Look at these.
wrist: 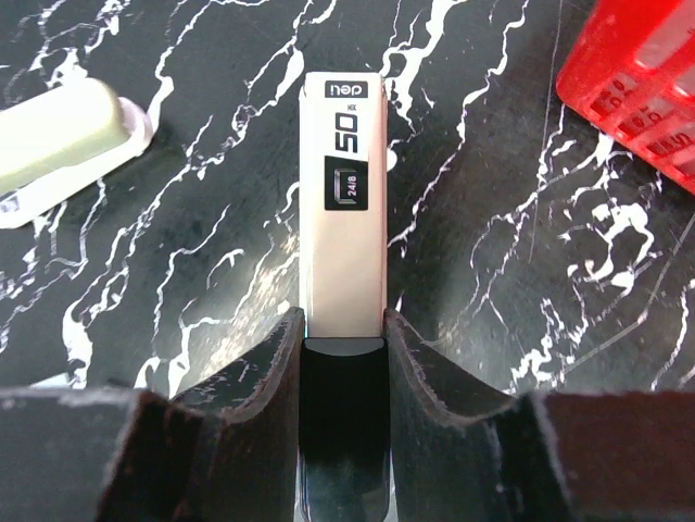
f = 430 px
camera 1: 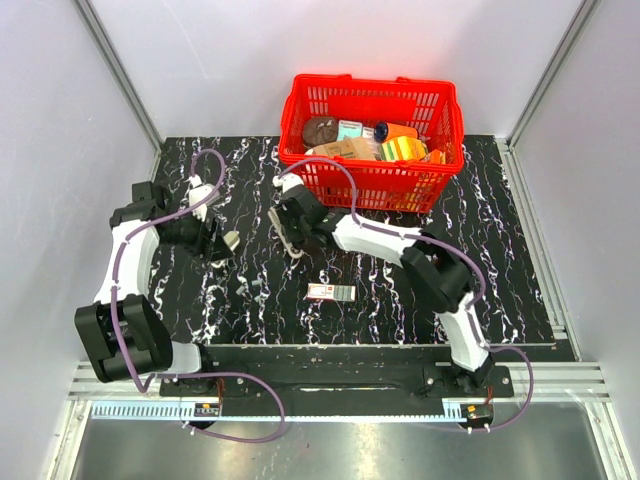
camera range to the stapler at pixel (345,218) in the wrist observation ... 13.8 cm.
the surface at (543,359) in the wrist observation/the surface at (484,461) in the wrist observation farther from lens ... The surface at (543,359) in the wrist observation.
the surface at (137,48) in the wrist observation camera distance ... 23.1 cm.
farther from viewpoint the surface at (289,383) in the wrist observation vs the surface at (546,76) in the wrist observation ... The surface at (546,76) in the wrist observation.
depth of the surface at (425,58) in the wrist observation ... 21.2 cm.
